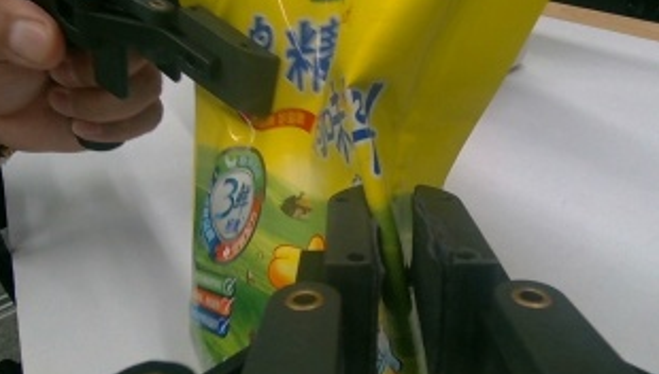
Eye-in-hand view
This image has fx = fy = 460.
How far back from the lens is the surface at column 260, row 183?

5.3 inches

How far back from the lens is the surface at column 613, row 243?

8.6 inches

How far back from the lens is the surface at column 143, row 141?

14.4 inches

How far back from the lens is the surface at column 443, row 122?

4.6 inches

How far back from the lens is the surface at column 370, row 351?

2.9 inches

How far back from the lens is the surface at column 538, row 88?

13.9 inches

